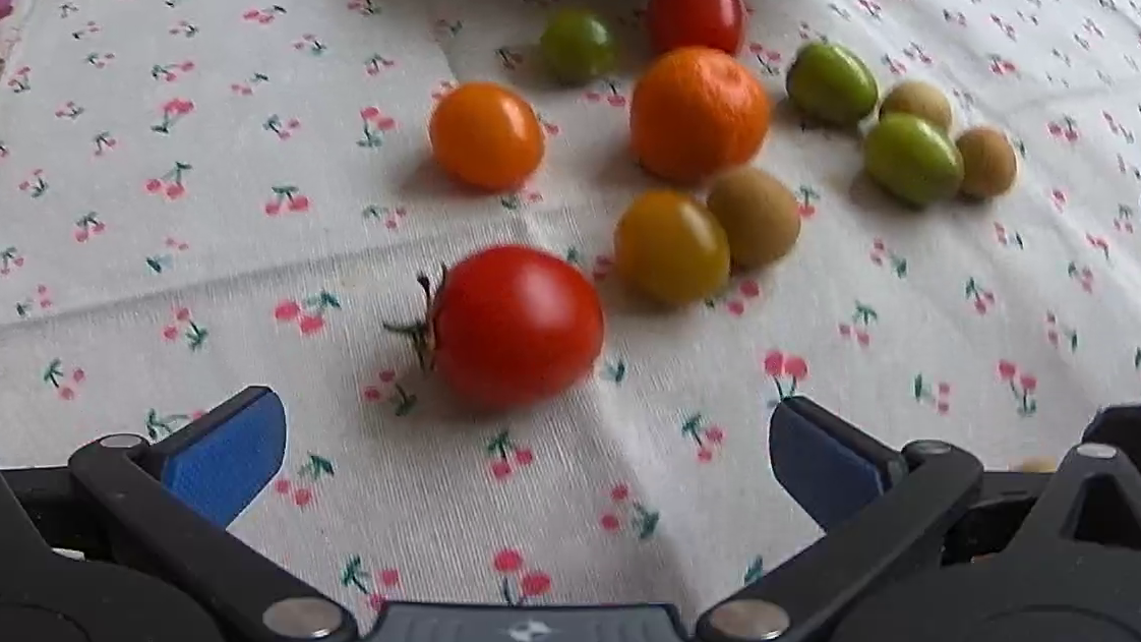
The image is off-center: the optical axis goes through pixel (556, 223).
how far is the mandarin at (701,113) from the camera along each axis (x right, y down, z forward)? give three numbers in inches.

(1.9, -1.2, 8.2)

